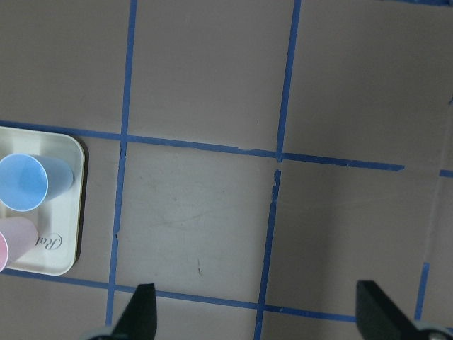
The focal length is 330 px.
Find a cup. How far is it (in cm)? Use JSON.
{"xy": [33, 180], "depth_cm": 49.9}
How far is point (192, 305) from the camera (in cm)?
52.6
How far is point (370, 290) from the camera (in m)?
0.13
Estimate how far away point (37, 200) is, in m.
0.47
